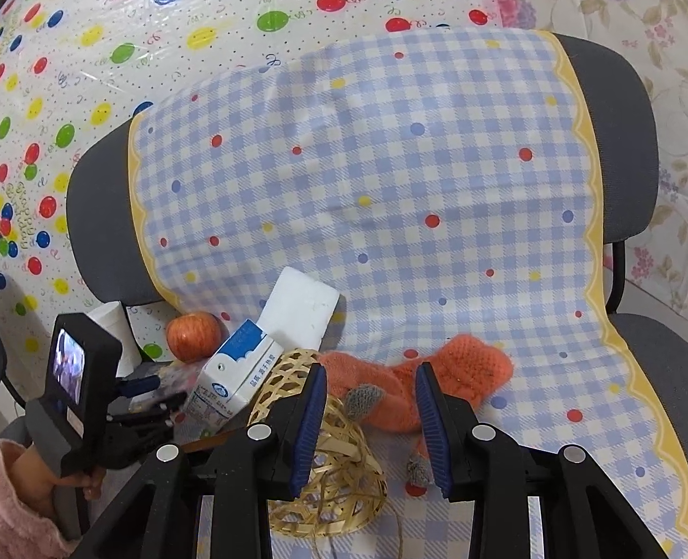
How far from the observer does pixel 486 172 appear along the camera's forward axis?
0.286m

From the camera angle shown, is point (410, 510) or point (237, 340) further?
point (237, 340)

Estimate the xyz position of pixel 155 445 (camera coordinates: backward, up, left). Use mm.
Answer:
(-204, -138, 166)

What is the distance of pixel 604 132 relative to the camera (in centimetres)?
23.1

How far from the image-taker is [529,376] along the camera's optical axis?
248 mm

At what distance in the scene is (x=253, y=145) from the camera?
0.305 metres

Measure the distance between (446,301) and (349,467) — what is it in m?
0.255

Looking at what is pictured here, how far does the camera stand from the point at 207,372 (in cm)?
20.1

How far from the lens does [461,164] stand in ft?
0.949

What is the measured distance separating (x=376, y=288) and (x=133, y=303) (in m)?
0.368

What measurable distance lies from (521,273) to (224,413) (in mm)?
336

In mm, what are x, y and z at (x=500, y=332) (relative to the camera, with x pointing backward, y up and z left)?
(-314, -58, -174)

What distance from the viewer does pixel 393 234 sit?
0.333 m

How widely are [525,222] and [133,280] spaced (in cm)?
51.7

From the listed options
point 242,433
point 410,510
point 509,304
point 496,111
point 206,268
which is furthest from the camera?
point 206,268

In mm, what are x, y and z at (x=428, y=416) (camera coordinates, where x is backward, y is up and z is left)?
(-91, -44, -27)

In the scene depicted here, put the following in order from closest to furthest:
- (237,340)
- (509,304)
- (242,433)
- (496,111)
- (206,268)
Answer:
1. (242,433)
2. (237,340)
3. (496,111)
4. (509,304)
5. (206,268)

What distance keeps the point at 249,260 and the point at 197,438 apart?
204mm

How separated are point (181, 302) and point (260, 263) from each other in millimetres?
156

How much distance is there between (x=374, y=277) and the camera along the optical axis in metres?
0.361

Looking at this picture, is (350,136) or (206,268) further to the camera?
(206,268)

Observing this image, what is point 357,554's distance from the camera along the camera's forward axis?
5.44 inches
